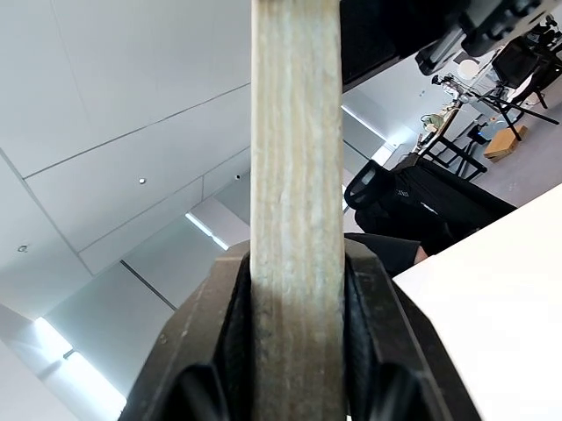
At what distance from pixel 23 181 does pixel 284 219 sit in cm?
225.5

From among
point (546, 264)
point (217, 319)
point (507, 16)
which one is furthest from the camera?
point (546, 264)

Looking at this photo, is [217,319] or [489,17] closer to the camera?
[217,319]

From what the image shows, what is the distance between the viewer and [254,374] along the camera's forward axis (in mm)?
66

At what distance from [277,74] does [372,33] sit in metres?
0.078

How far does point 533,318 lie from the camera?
37.3 centimetres

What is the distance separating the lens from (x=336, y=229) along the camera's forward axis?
7.0cm

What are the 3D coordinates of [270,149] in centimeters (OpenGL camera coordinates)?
(-0.5, 2.1, -7.1)

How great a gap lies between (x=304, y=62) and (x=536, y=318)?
1.588 ft

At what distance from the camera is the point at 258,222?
70mm

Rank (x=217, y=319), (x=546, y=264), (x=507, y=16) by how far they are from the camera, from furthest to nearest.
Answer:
(x=546, y=264)
(x=507, y=16)
(x=217, y=319)

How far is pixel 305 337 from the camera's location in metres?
0.066

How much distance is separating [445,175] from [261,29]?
1242mm

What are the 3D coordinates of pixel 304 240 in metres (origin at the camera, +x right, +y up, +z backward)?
(0.004, -0.004, -0.069)

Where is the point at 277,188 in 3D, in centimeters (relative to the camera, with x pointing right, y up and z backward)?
(-0.3, 1.0, -7.1)

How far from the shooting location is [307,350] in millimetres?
66

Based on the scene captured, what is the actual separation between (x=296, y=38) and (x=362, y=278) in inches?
2.64

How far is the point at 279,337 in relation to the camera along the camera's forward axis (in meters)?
0.067

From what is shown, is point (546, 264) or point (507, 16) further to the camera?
point (546, 264)

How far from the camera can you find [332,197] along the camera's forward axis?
7.1cm

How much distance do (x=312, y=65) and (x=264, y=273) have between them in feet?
0.188

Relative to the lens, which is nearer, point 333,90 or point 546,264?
point 333,90

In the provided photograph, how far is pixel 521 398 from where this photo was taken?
308 mm
